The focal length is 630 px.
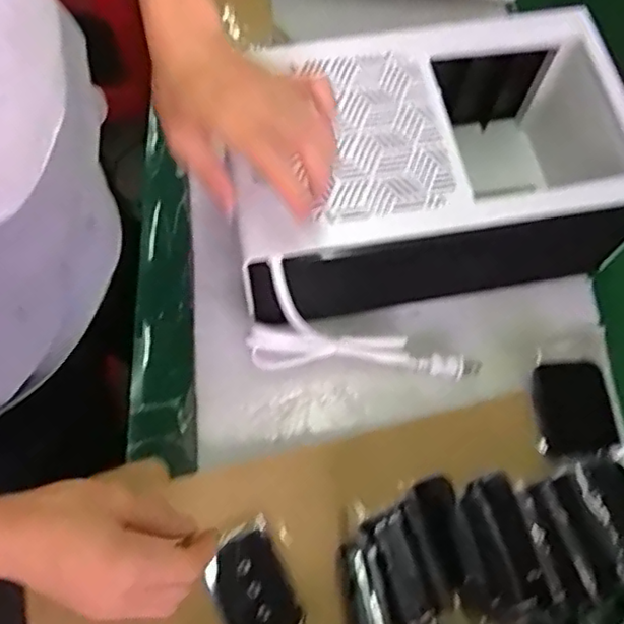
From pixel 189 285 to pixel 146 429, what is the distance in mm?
145

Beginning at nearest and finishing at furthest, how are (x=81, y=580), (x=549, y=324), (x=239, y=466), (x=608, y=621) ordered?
(x=81, y=580), (x=608, y=621), (x=239, y=466), (x=549, y=324)

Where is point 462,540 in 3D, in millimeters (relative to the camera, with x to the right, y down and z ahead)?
(113, 171, 476)

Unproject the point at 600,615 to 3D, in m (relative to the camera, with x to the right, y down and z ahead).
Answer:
(0.208, 0.220, 0.461)

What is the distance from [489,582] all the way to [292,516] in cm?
16.4

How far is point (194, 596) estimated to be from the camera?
487 millimetres

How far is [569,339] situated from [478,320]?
0.085 metres

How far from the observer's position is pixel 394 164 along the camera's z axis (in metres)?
0.509

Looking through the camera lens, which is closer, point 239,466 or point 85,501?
point 85,501

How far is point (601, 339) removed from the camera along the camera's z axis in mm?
593

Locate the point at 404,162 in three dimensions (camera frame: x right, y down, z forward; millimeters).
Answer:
(75, -120, 510)

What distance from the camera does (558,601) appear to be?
464 mm

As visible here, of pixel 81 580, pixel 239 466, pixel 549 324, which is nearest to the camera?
pixel 81 580

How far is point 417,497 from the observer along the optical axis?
491 mm

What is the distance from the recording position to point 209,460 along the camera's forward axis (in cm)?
54.8

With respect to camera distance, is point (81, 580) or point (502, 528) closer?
point (81, 580)

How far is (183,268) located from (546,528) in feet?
1.292

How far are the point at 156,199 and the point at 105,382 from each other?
0.202 m

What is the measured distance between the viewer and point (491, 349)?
605 millimetres

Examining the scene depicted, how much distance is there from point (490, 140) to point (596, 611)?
0.466 metres

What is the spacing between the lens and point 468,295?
2.042 feet

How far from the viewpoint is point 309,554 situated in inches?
20.57

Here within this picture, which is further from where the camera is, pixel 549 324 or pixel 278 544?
pixel 549 324
